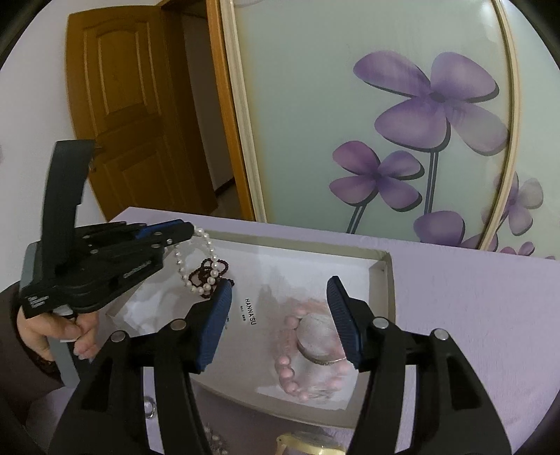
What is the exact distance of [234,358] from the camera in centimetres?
17.1

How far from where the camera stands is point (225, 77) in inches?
19.90

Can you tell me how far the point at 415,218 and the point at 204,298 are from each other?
0.615 meters

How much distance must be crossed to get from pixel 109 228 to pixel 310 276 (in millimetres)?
222

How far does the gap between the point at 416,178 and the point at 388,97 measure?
23.3 centimetres

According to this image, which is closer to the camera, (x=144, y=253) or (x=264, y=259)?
(x=144, y=253)

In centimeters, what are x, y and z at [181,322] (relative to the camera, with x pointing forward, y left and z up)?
(7.5, 3.9, -3.8)

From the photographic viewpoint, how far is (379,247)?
27.2 centimetres

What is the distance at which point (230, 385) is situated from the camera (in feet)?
0.487

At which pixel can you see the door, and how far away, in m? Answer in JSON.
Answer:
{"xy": [129, 112], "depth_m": 0.992}

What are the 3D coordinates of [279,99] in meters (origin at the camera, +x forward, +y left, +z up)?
(0.525, 0.000, 0.354)

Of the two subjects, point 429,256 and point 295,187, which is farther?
point 295,187

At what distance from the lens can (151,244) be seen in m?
0.142

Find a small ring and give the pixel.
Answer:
[151,407]

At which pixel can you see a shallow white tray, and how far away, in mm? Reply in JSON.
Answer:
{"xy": [386, 280], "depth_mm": 208}

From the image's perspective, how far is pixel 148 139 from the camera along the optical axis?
119.6 centimetres

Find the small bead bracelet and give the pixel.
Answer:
[205, 271]

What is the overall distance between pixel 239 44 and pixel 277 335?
69.0 centimetres

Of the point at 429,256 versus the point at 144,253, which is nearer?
the point at 144,253

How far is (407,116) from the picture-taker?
0.422 meters

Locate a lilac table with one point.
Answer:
(472, 315)

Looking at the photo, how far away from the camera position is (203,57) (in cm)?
150.2
